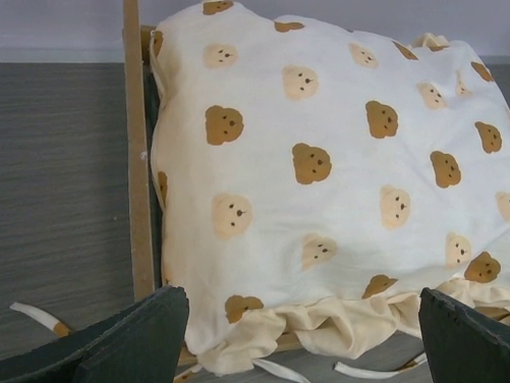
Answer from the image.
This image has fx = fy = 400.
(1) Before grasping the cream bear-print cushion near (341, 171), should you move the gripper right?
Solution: Yes
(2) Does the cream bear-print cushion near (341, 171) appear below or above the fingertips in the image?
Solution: In the image, the cream bear-print cushion near (341, 171) is above the fingertips.
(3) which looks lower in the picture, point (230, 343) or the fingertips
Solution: Point (230, 343) is lower in the picture.
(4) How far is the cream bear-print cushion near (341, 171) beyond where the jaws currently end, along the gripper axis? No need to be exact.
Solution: In the pointing direction, the distance still to close between the jaws and the cream bear-print cushion near (341, 171) is 0.19 meters.
